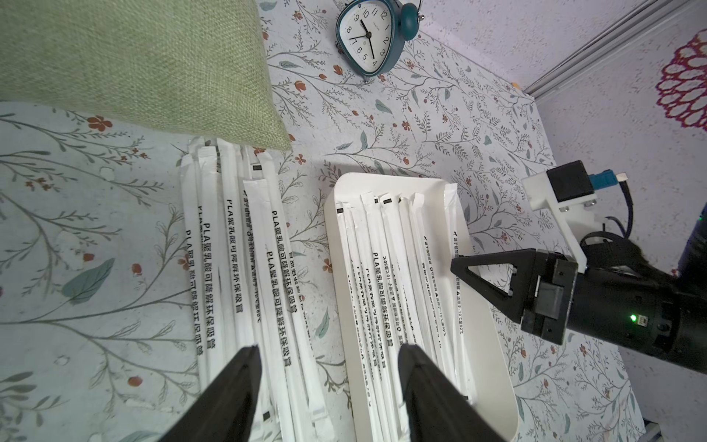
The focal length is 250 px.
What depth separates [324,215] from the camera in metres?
0.264

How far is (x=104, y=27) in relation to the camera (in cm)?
12.5

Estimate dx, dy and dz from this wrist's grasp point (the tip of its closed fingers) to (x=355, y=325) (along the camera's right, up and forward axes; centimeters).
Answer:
(1.7, -4.1, 13.0)

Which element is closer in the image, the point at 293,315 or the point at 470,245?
the point at 293,315

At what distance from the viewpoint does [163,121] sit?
6.30 inches

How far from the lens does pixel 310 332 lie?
0.226 meters

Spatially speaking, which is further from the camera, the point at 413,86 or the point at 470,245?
the point at 413,86

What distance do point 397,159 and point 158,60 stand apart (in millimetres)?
272

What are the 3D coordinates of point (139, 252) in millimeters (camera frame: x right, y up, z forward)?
(-145, -23, 183)

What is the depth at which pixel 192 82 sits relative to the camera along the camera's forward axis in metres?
0.148

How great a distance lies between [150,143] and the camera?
20.6 centimetres

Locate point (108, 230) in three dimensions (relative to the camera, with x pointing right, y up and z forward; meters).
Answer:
(-0.165, -0.008, 0.179)

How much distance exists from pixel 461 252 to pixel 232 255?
0.883 feet

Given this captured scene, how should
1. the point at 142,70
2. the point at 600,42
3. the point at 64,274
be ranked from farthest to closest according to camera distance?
the point at 600,42 → the point at 64,274 → the point at 142,70

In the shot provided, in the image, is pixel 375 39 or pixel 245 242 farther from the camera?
pixel 375 39

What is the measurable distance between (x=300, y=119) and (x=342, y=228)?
0.129 meters

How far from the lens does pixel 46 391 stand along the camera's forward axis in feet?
0.479

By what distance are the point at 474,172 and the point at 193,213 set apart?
423 millimetres

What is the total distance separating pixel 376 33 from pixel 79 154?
33.0 centimetres

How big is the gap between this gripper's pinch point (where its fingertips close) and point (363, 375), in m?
0.144

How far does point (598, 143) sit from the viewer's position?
0.577 m

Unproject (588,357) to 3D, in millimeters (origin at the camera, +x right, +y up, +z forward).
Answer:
(437, -224, 425)

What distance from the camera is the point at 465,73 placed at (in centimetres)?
51.9

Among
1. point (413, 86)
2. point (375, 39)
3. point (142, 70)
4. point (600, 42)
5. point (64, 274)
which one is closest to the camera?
point (142, 70)

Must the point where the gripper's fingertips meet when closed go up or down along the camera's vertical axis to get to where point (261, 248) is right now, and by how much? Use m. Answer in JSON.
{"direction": "up", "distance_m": 0.026}

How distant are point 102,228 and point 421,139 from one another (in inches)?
15.00

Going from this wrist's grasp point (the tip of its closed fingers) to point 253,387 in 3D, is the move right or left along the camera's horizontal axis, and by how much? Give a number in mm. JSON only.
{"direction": "left", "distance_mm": 30}
